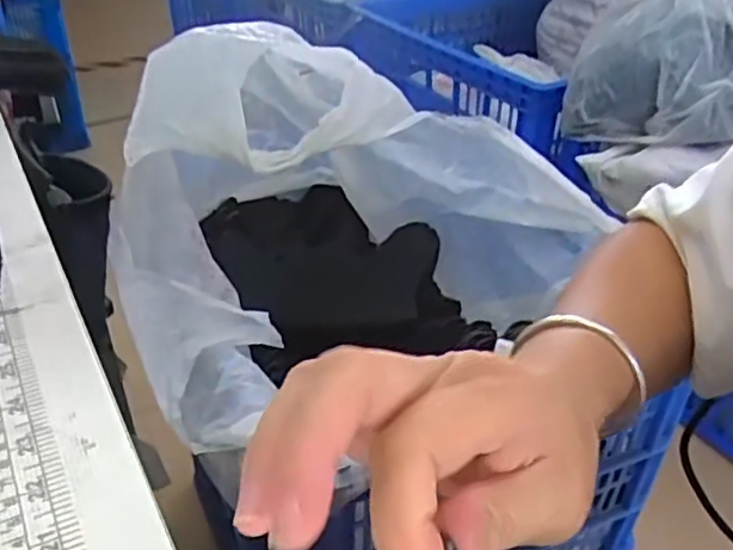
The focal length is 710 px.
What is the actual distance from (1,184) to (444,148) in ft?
1.665

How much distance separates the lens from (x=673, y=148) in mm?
1060

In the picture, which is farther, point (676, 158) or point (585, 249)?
point (676, 158)

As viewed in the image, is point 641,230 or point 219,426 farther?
point 219,426

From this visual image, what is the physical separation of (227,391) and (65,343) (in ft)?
0.775

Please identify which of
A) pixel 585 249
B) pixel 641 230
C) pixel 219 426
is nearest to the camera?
pixel 641 230

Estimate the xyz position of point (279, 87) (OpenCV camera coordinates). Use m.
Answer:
(-0.104, -0.221, 0.855)

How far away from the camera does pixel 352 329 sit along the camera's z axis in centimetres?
74.8

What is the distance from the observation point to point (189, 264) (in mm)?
662

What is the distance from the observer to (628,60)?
1.042 metres

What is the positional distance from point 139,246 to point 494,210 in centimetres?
38.7

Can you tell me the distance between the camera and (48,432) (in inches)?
11.25

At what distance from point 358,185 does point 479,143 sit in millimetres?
148

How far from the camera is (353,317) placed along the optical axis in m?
0.758

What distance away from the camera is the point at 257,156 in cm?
71.2

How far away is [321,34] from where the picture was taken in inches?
78.01

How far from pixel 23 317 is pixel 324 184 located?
2.273 feet

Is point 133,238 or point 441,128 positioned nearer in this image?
point 133,238

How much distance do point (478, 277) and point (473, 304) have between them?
0.034 metres

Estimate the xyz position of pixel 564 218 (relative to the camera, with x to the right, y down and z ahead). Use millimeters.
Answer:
(208, -58, 771)

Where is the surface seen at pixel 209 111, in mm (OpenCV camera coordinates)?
(-149, -154, 677)

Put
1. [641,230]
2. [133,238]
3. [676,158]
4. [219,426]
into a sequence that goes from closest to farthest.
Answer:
[641,230] → [219,426] → [133,238] → [676,158]

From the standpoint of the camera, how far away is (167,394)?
0.540 metres
